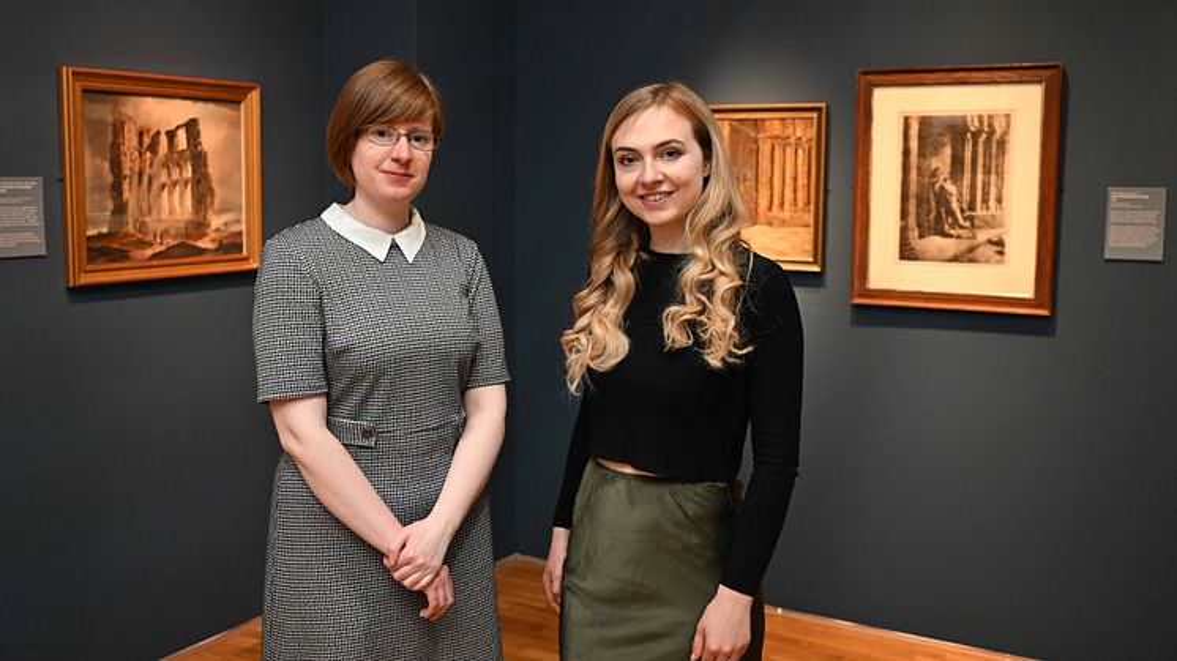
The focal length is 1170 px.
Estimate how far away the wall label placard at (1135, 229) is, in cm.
366.2
